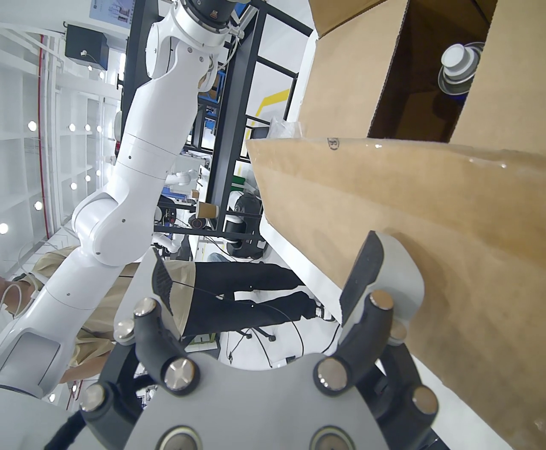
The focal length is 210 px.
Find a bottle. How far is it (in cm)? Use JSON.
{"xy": [458, 67], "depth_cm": 13.3}
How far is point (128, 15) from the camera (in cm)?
219.8
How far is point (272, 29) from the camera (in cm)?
230.6
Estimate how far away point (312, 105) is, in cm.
23.1
